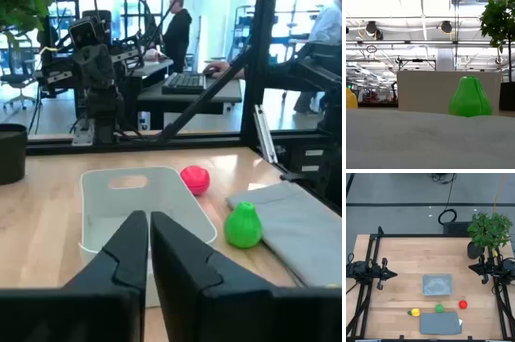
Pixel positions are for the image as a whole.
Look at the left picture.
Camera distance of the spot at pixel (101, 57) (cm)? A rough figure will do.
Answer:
Approximately 53 centimeters.
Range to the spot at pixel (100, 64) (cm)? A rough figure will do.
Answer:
53 centimeters or so.
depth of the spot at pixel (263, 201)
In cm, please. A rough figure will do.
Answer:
About 51 centimeters.
